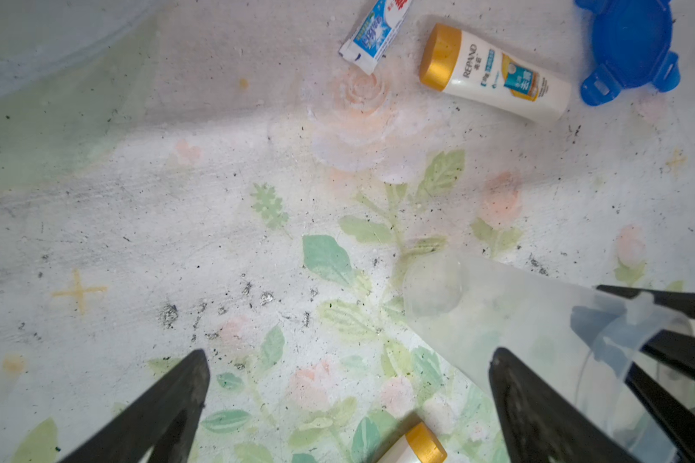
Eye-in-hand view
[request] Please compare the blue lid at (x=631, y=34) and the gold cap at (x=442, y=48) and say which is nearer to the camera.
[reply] the gold cap
